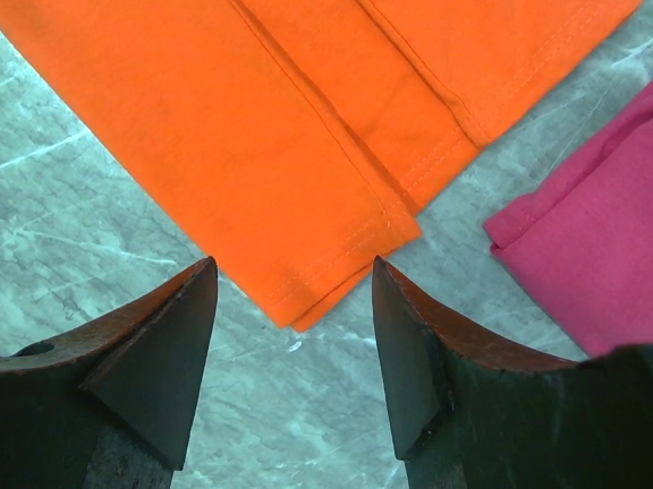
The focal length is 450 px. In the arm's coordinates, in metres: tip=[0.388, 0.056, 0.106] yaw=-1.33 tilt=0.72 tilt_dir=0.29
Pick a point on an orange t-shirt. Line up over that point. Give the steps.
Orange t-shirt: pixel (293, 95)
Going straight down, the gripper lands at: (307, 224)
Offset right in the picture ≈ -0.008 m
Offset up in the picture ≈ 0.066 m
Picture right, in the arm's axes = (cos(yaw), sin(yaw)) = (cos(-1.33), sin(-1.33)) = (0.238, -0.971)
Picture up, in the arm's axes = (-sin(yaw), cos(yaw)) = (0.971, 0.238)
Move = offset right · picture right + offset up · picture up = -0.008 · (0.238, -0.971) + 0.066 · (0.971, 0.238) = (0.062, 0.023) m
New position = tip + move = (0.388, 0.056) + (0.062, 0.023) = (0.450, 0.079) m
Length of the move = √(0.062² + 0.023²) = 0.066 m
Lined up already (within 0.02 m)? 0.066 ≥ 0.02, so no
